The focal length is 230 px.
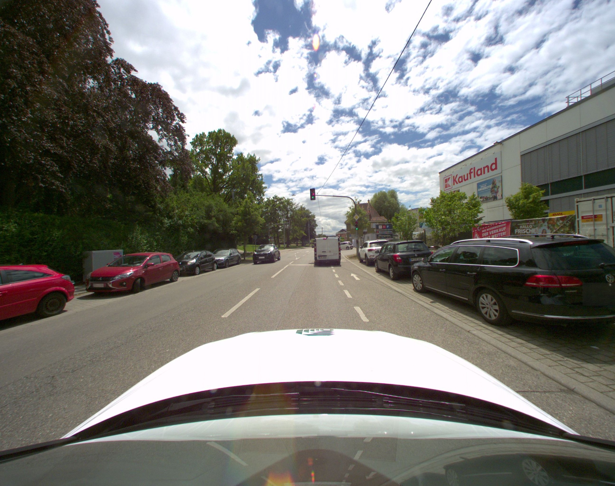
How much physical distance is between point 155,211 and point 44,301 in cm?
1269

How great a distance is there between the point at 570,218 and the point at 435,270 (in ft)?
35.0

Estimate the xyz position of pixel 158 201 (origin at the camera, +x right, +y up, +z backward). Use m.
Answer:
(-11.99, 3.11, -18.02)

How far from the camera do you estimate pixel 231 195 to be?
32.9m

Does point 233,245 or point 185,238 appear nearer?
point 185,238

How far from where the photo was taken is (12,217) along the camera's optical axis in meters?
9.26

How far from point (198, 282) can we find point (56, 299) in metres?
4.82

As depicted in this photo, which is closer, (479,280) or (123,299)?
(479,280)

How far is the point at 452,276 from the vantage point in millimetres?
5032

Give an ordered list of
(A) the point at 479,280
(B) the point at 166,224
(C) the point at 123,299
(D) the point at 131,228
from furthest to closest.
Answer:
(B) the point at 166,224
(D) the point at 131,228
(C) the point at 123,299
(A) the point at 479,280

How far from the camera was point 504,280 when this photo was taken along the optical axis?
3669mm

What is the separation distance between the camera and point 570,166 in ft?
61.4

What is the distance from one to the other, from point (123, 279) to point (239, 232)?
16.0 meters

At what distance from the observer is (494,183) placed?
26.1m

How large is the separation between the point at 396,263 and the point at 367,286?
5.24 ft

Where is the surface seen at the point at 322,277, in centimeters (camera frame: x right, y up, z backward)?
(48, -160, -1039)

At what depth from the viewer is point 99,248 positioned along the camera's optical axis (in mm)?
11572

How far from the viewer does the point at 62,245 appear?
10092 millimetres

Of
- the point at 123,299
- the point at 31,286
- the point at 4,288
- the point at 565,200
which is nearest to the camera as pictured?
the point at 4,288

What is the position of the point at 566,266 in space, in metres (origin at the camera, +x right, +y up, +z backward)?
(3.56, -0.34, -3.21)

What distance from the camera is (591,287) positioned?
3.21m

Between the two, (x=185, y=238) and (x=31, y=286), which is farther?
(x=185, y=238)

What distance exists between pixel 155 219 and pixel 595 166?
32.8 meters
